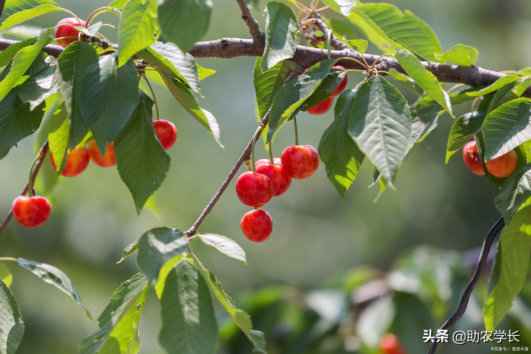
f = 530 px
Can you tell how far the red cherry seen at (x=74, y=162) is from the camera?
(1) 30.2 centimetres
(2) 19.7 centimetres
1
Estimate how far from the lens the point at (x=502, y=130) is.
(1) 77.5 centimetres
(2) 25.1 centimetres
(3) 44.1 centimetres
2
Estimate the camera's range to the point at (x=515, y=233).
(1) 28.3 centimetres
(2) 55.5 centimetres
(3) 39.6 centimetres
1
Can you estimate how far the red cherry seen at (x=74, y=162) is from the ripe red fruit seen at (x=30, y=210)?
(1) 1.3 centimetres
(2) 0.8 centimetres
(3) 3.7 centimetres
(4) 2.2 centimetres
3
Estimate, in the real 3D scene, the distance from the point at (x=502, y=130) to the cherry stem seen at (x=153, y=94).
(1) 8.0 centimetres
(2) 16.6 centimetres
(3) 34.8 centimetres
2
Which is nearest the camera out of the cherry stem seen at (x=153, y=94) and the ripe red fruit seen at (x=30, y=210)?
(1) the ripe red fruit
(2) the cherry stem
2
depth from camera for the point at (x=511, y=254)
(1) 11.1 centimetres
(2) 28.4 centimetres
(3) 6.9 centimetres
(4) 17.7 centimetres
2
